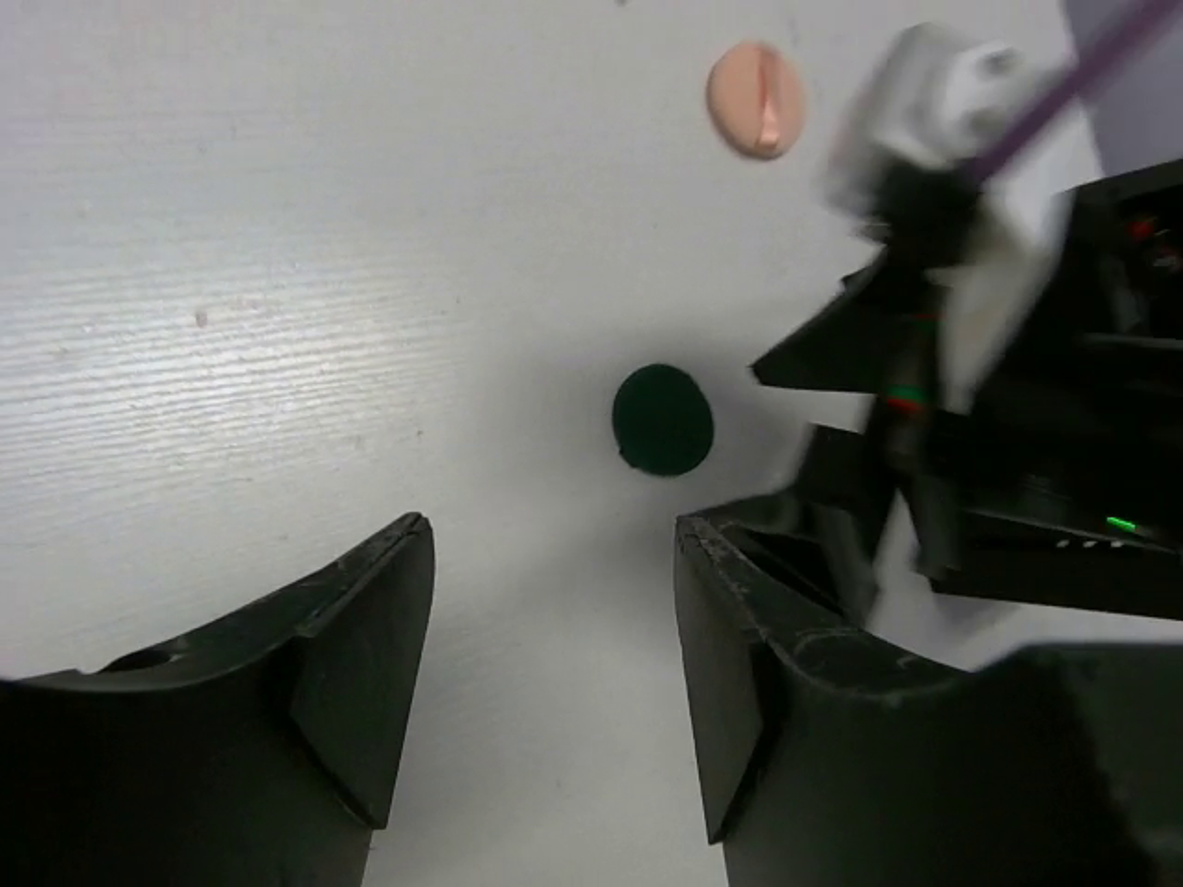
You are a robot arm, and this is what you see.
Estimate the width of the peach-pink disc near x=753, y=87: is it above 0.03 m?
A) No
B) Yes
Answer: B)
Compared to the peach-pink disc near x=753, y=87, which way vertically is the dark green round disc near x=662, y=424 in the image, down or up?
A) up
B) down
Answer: B)
